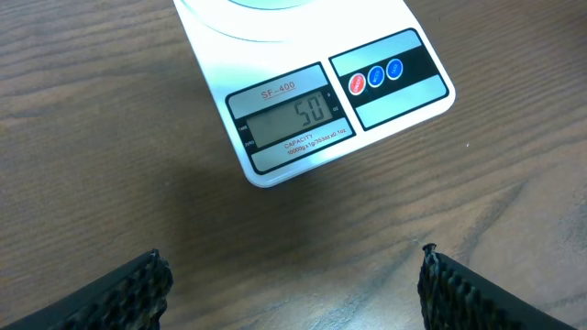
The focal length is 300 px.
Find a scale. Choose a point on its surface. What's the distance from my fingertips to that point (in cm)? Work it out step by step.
Where the fingertips would meet: at (292, 270), depth ≈ 9.5 cm
Scale: at (385, 92), depth ≈ 19.8 cm
Forward = object depth − fingertip depth = 19.8 − 9.5 = 10.3 cm
Right of the fingertips ≈ 6.1 cm
Down from the fingertips ≈ -8.3 cm
Total distance = √(forward² + right² + down²) = √(10.3² + 6.1² + (-8.3)²) = 14.6 cm
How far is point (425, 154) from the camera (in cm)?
20.4
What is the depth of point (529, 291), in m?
0.180
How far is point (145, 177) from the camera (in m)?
0.192
